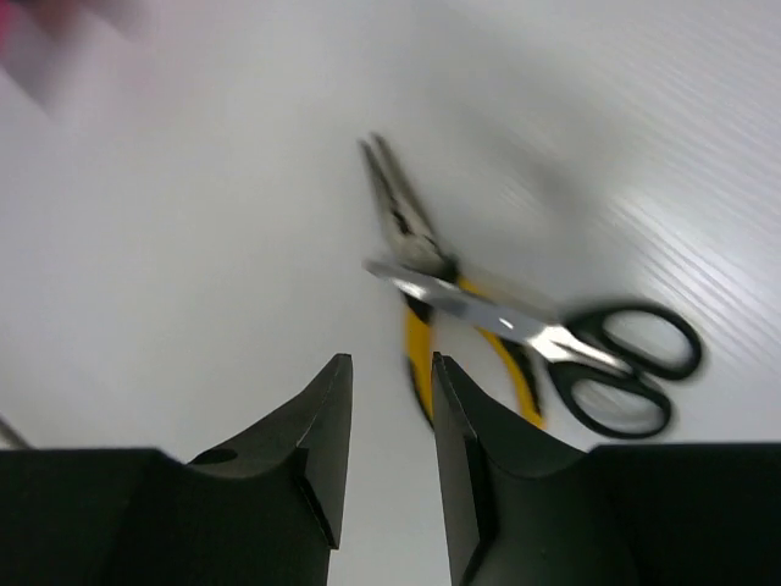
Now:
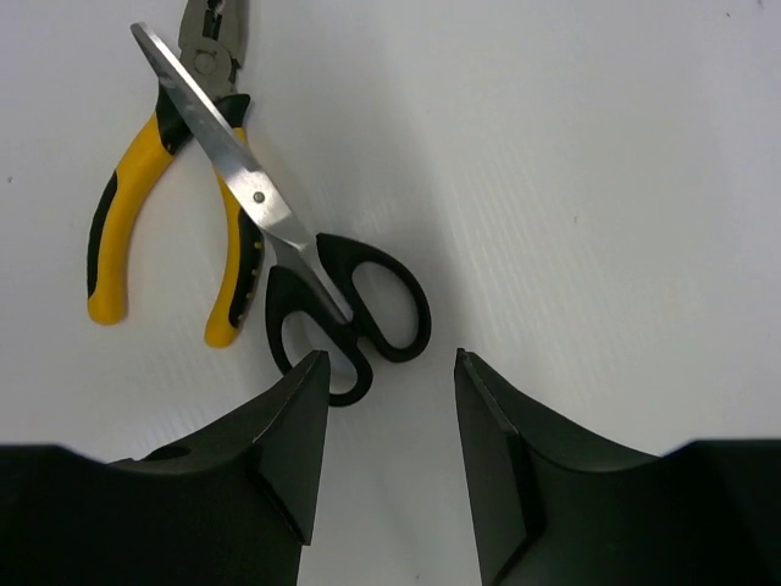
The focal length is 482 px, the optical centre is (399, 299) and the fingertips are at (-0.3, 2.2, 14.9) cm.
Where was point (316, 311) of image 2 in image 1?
[597, 376]
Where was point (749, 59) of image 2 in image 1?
out of view
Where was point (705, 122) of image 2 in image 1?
out of view
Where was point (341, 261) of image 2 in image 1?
[587, 327]
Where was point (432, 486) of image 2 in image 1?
out of view
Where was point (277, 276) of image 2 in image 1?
[553, 369]
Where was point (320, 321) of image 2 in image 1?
[606, 382]
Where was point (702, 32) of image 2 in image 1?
out of view
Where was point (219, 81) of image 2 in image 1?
[430, 260]
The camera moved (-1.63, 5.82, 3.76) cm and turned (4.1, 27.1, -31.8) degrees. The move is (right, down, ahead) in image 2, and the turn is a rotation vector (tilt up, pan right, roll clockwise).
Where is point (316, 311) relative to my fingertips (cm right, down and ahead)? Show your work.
In image 1: (597, 376)
Lens distortion: small
Without the rotation = (597, 376) rotated by (-4.1, -27.1, 31.8) degrees = (295, 435)
Shift in y = 435 - 311 = 124 px
Pixels from centre = 435 - 299 = 136 px
Depth = (focal length × move down - pixels from centre × move ahead) / shift = (482 × 5.82 - 136 × 3.76) / 124 = (2805.24 - 511.36) / 124 = 2293.88 / 124 = 18.5 cm
Right of the camera = (x - centre x) × depth / focal length = (316 - 399) × 18.5 / 482 = -3.2 cm
Down from the camera = (y - centre y) × depth / focal length = (311 - 299) × 18.5 / 482 = 0.5 cm
From the fingertips = (right, down, depth) - fingertips = (-3.2, 0.5, 18.5) - (-0.3, 2.2, 14.9) = (-2.9, -1.7, 3.6) cm
If I closed now, would that point be between the fingertips? no
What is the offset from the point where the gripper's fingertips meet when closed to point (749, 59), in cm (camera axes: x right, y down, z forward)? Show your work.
In image 1: out of view, so can't triangulate
Estimated depth ≈ 20.3 cm
Right of the camera ≈ 15.0 cm
Down from the camera ≈ -10.2 cm
From the fingertips = (right, down, depth) - fingertips = (15.0, -10.2, 20.3) - (-0.3, 2.2, 14.9) = (15.3, -12.4, 5.4) cm
If I closed now, would that point be between the fingertips? no
